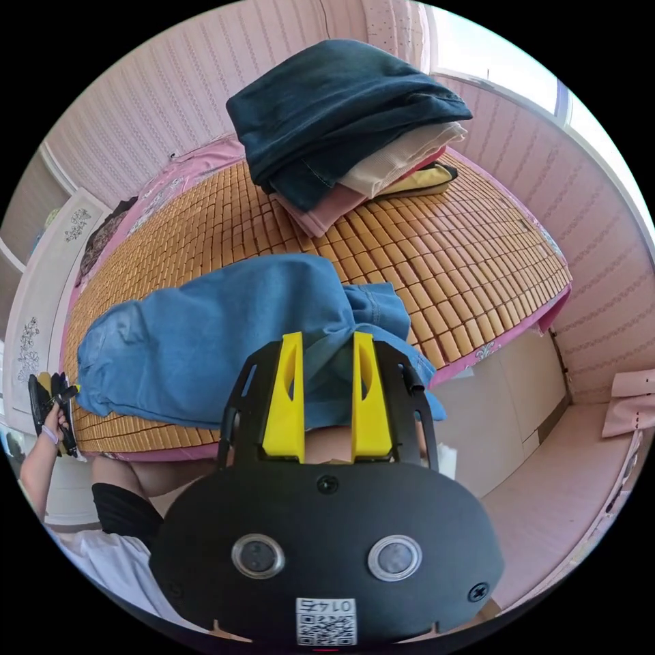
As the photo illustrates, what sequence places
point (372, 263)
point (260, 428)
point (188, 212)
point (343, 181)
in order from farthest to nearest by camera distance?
point (188, 212), point (372, 263), point (343, 181), point (260, 428)

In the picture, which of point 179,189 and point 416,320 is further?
point 179,189

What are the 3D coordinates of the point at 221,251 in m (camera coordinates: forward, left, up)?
(0.314, 0.199, 0.156)

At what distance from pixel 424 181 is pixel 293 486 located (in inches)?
17.11

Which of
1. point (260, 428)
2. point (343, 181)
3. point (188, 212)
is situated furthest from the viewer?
point (188, 212)

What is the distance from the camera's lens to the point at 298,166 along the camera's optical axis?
178mm

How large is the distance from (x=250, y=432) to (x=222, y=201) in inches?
21.92

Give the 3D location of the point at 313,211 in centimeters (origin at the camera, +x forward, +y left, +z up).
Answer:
(23.3, 1.7, 16.7)

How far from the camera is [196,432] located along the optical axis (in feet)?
0.719

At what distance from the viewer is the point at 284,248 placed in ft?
0.953

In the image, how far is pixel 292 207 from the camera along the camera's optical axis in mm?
235

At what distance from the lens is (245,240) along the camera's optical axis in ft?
1.022

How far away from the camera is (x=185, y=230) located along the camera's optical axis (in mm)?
376

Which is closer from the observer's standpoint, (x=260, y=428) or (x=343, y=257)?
(x=260, y=428)

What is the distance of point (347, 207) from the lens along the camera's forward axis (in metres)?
0.236

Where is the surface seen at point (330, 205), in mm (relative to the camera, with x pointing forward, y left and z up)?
(230, -6, 176)

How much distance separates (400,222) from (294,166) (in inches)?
7.62

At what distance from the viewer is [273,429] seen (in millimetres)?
64

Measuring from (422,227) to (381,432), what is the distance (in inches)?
13.12

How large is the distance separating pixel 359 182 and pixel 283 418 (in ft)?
0.854

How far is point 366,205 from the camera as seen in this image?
0.985 feet

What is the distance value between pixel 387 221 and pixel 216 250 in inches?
12.63

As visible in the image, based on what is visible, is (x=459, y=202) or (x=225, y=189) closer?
(x=459, y=202)
